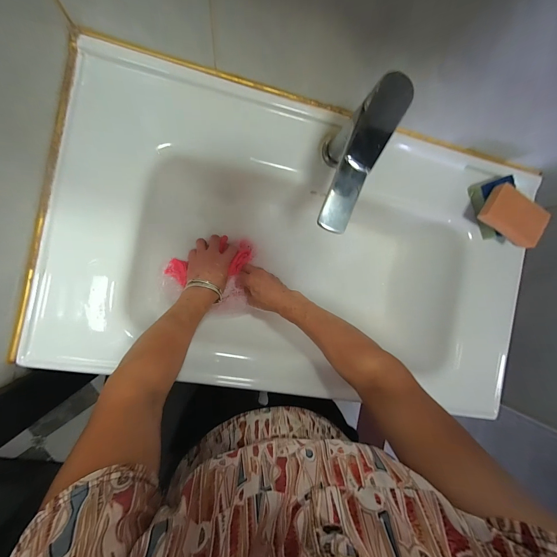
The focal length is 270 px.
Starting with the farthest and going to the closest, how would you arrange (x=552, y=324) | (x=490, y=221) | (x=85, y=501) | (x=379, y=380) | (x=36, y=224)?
(x=552, y=324), (x=490, y=221), (x=36, y=224), (x=379, y=380), (x=85, y=501)

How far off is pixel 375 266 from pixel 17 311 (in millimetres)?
595

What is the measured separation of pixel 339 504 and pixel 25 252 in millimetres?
468

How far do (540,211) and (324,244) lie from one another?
35.9cm

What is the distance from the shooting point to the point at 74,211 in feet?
1.311

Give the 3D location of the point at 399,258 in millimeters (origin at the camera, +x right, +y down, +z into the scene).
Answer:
(249, -42, 561)

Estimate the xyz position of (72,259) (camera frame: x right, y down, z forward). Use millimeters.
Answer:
(-308, -28, 407)

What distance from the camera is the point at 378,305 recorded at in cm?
58.0

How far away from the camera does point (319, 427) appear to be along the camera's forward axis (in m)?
0.406

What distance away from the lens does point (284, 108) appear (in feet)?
1.447

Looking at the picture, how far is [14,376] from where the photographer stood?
385 millimetres

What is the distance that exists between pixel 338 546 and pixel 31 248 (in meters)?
0.477

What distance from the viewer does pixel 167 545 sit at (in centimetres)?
16.4

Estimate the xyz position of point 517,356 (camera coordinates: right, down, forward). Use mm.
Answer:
(627, 206, 714)

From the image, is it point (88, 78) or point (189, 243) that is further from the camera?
point (189, 243)

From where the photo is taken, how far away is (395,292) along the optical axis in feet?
1.875

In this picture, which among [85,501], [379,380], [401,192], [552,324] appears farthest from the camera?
[552,324]

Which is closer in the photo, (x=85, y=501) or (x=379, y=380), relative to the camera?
(x=85, y=501)

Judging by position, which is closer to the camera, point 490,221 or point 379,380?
point 379,380

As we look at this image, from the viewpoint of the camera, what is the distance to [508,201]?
0.436m

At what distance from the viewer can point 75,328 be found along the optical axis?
0.419 metres

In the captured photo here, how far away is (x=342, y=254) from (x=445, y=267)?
20.3 centimetres

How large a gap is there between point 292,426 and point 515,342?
688 millimetres
